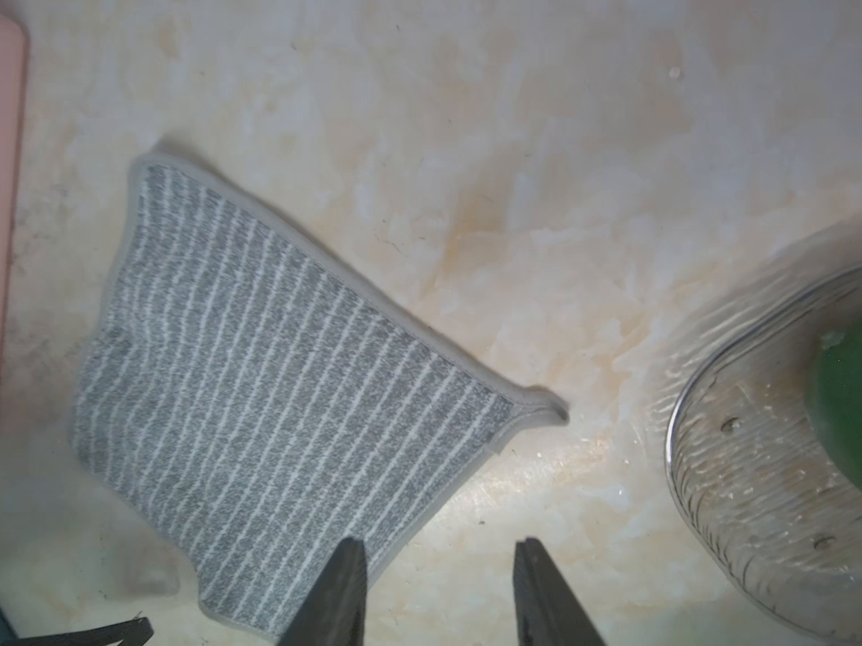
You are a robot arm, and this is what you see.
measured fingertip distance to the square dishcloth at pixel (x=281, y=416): 17.8 cm
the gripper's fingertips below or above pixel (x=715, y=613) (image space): above
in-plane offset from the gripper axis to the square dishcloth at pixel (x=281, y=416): left: 10.9 cm, then down: 6.6 cm
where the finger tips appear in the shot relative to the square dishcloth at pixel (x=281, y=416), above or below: below
